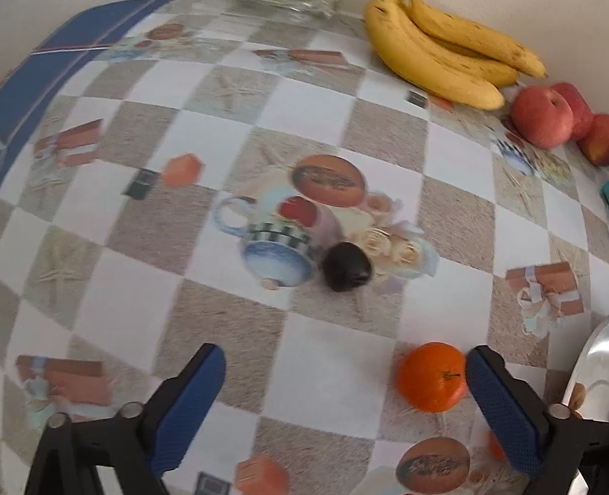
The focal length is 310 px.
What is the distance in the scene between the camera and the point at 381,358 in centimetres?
16.3

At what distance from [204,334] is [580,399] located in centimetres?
26.4

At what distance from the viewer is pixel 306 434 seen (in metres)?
0.143

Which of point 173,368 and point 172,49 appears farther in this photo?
point 172,49

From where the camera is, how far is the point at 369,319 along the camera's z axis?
0.561ft

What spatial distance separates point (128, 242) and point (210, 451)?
13.5cm

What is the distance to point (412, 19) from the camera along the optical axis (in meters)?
0.242

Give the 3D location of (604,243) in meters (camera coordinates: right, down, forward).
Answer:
(0.324, -0.008, 0.213)

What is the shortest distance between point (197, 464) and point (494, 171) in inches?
12.03

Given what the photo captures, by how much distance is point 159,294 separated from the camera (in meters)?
0.166

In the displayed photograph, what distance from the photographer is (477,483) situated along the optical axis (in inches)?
5.13

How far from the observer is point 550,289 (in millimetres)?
186

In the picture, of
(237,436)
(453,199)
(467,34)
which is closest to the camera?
(237,436)

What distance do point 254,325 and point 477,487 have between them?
0.595 feet

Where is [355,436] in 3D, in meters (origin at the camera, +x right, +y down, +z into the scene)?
(0.025, 0.104, 0.144)

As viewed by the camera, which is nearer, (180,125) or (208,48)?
(180,125)

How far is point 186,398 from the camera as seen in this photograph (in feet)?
0.261
